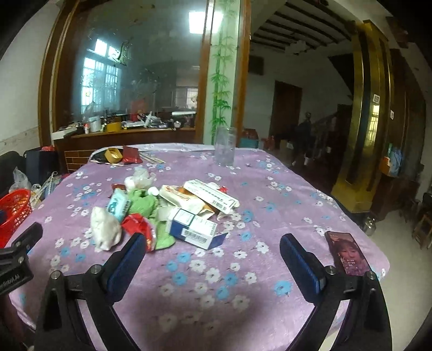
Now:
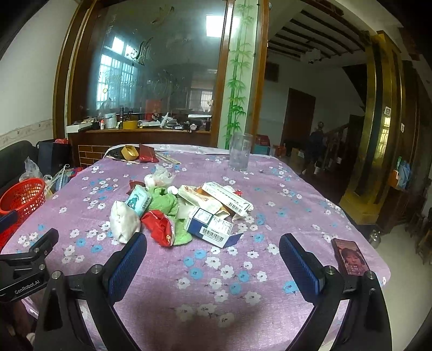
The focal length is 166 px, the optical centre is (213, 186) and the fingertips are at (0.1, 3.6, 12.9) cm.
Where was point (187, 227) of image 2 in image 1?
[169, 229]
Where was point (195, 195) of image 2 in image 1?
[176, 195]
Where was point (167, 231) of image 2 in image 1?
[147, 235]
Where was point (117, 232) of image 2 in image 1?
[97, 239]
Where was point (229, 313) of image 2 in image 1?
[216, 321]
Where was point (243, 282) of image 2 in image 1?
[230, 285]
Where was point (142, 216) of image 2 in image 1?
[122, 221]
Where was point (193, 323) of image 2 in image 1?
[177, 333]
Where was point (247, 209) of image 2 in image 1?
[232, 206]
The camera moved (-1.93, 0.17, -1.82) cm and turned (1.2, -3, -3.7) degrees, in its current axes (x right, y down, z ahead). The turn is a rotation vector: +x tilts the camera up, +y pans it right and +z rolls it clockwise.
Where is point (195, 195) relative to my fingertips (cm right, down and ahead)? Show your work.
In image 1: (176, 195)
Lens distortion: small
Without the rotation = (176, 195) rotated by (-1.2, 3, 3.7) degrees = (184, 196)
Parallax in x = 184 - 195 = -11 px
Pixels from centre = 184 - 213 = -29 px
Depth = (focal length * move right - pixels from centre * move ahead) / parallax = (166 * (-1.93) - (-29) * (-1.82)) / (-11) = (-320.38 - 52.78) / (-11) = -373.16 / (-11) = 33.9 cm
Right of the camera = (x - centre x) * depth / focal length = (195 - 213) * 33.9 / 166 = -3.7 cm
Down from the camera = (y - centre y) * depth / focal length = (195 - 186) * 33.9 / 166 = 1.8 cm
From the fingertips = (right, down, depth) - fingertips = (-3.7, 1.8, 33.9) - (0.1, 3.6, 12.9) = (-3.8, -1.8, 21.0) cm
If I closed now, would that point be between the fingertips? no
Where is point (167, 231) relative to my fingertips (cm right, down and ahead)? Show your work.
In image 1: (147, 235)
Lens distortion: too large to triangulate
Estimated depth ~ 25.2 cm
Right of the camera ~ -7.3 cm
Down from the camera ~ 7.2 cm
From the fingertips = (right, down, depth) - fingertips = (-7.3, 7.2, 25.2) - (0.1, 3.6, 12.9) = (-7.4, 3.6, 12.3) cm
If I closed now, would that point be between the fingertips? no
